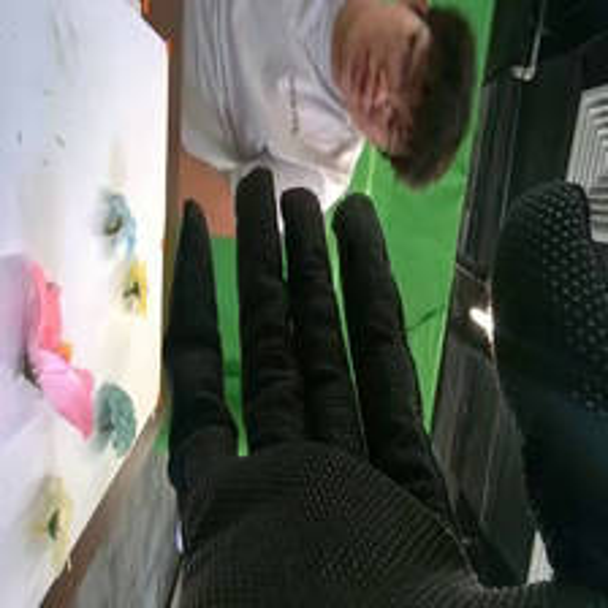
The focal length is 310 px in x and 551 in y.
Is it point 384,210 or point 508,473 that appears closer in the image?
point 384,210

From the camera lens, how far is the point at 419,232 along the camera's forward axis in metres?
1.40

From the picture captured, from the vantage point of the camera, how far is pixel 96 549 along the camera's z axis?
1.059 feet

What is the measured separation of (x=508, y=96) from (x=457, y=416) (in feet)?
4.73

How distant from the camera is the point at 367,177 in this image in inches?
53.54

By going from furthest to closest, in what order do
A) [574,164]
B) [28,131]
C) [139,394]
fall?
[574,164] > [139,394] > [28,131]

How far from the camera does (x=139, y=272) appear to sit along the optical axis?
0.35 metres

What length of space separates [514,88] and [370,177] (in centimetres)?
163.6

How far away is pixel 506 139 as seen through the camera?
7.506 ft

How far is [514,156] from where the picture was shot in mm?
2199

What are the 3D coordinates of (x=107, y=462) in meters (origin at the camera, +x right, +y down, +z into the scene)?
(-0.217, 0.098, 0.331)

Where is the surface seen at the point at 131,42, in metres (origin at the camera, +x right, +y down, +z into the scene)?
(-0.182, -0.152, 0.316)

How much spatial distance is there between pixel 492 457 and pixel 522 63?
5.099 ft

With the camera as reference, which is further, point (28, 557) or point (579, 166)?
point (579, 166)

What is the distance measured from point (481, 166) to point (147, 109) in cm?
273.6

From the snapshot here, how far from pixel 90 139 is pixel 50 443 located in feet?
0.48

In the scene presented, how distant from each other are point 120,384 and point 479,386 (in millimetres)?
2487

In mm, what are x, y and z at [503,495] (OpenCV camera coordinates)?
(1297, 717, 2006)

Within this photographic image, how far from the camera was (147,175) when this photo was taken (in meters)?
0.38

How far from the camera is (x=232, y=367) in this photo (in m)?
1.52

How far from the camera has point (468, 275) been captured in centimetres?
253.3

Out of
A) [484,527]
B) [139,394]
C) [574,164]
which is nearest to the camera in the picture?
[139,394]

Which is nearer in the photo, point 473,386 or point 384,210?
point 384,210
